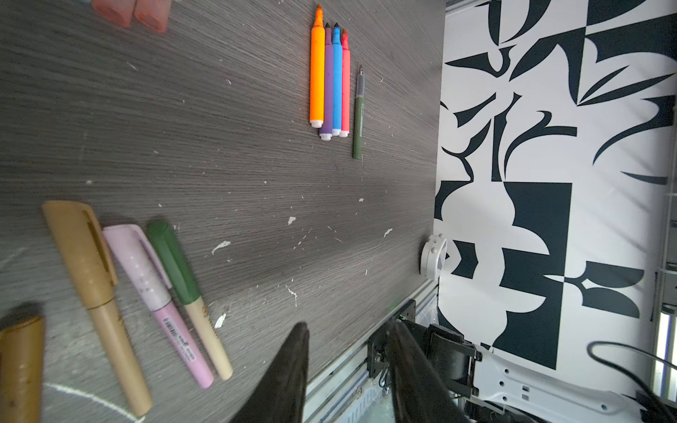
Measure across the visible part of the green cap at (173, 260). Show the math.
Real size ≈ 5.9 cm
Opposite edges: (154, 221), (194, 301)
Size in the image = √((194 - 154)² + (301 - 221)²) = 89 px
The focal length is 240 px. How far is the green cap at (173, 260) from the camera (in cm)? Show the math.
Depth = focal length × real size / size in the image = 240 × 5.9 / 89 = 15.9 cm
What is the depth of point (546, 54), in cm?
57.0
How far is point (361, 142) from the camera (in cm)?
36.0
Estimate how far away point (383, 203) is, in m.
0.427
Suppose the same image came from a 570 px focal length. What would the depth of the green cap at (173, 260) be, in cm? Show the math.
Depth = focal length × real size / size in the image = 570 × 5.9 / 89 = 37.8 cm
